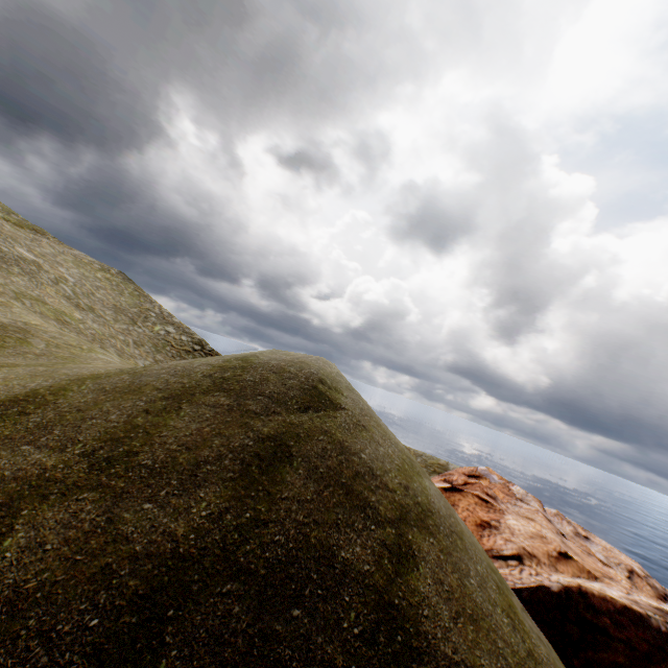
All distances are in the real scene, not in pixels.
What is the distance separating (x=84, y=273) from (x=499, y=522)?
3952 centimetres

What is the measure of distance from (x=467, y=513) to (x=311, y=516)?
13.4 metres

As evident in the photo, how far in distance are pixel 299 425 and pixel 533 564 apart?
1226cm

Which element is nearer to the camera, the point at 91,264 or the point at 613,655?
the point at 613,655

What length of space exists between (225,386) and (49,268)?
28184 millimetres

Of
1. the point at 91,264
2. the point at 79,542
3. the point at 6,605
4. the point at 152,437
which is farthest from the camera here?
the point at 91,264

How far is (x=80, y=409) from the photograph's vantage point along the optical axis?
773 centimetres

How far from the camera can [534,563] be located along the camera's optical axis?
1330 centimetres

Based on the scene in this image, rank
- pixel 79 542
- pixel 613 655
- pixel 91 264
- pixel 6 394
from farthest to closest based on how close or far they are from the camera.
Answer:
pixel 91 264
pixel 613 655
pixel 6 394
pixel 79 542

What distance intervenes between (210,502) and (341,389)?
514cm

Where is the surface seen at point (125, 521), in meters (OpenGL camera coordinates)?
(-3.42, -3.08, -5.49)

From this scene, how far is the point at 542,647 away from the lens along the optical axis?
7980mm

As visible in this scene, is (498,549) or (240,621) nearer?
(240,621)

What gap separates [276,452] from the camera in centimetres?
729

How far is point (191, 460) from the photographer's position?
6.68 m

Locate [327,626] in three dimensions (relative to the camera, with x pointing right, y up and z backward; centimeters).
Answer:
(-10, -435, -496)

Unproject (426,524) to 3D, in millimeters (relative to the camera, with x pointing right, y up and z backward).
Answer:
(2061, -4251, -7453)

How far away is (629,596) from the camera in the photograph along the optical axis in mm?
12961

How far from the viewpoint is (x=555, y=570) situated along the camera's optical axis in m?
13.3

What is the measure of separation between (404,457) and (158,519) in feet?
20.6

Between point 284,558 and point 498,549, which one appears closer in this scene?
point 284,558

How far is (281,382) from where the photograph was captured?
31.0 ft

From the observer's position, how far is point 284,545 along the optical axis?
18.7 ft
